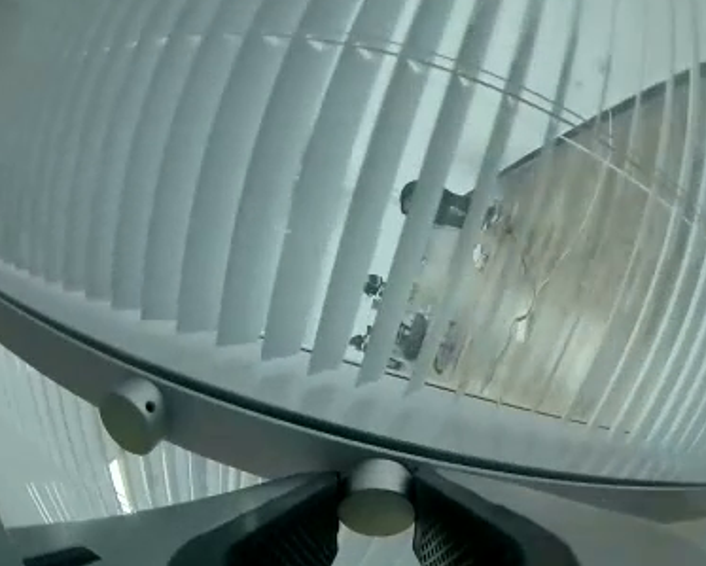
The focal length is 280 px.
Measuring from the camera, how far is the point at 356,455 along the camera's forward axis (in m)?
0.103

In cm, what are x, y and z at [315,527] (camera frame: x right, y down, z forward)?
(-1.6, 8.6, 8.0)

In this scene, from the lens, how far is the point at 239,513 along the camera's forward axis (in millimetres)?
60

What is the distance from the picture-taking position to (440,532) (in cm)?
7.2

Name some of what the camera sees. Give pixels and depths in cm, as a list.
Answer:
- small round silver knob [379, 498]: 8.9 cm

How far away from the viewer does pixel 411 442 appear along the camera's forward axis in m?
0.105

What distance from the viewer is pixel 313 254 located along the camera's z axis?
106 mm

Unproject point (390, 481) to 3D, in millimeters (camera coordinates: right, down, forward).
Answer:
(13, 76, 92)

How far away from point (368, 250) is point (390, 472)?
0.284 feet

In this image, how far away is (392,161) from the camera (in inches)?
3.88

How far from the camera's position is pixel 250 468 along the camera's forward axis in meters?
0.109

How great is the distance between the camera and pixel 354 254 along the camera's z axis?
0.104 m

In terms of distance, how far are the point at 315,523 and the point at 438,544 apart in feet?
0.149
